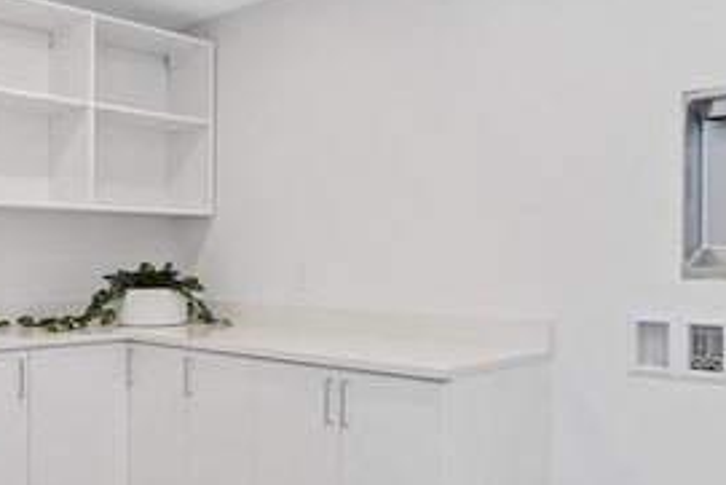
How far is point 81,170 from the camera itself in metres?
3.32

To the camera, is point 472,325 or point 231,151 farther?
point 231,151

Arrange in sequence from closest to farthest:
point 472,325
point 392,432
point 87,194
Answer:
point 392,432 → point 472,325 → point 87,194

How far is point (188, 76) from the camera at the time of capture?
382 centimetres

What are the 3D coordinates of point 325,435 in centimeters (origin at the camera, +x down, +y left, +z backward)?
(59, 11, -234)

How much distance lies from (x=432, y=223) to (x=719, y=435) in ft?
3.84

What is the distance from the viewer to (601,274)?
233cm

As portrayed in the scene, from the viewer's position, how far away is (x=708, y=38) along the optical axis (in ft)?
7.03

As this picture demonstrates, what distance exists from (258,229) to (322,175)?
47cm

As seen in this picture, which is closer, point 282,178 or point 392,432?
point 392,432

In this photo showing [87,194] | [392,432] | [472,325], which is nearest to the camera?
[392,432]

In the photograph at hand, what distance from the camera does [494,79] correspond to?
8.56 feet

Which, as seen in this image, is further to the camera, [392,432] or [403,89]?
[403,89]

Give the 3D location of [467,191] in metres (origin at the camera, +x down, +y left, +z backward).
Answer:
(-0.18, -0.37, -2.67)

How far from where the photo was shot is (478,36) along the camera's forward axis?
2.66m

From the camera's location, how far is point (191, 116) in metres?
3.75

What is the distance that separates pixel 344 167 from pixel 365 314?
0.60m

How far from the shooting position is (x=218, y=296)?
3667 mm

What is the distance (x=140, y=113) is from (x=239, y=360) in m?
1.32

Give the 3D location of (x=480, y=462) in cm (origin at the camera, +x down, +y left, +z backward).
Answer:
(62, -33, -214)

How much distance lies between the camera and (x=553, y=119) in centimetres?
245

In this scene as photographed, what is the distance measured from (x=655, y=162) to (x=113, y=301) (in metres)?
2.34

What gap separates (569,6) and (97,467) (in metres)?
2.42
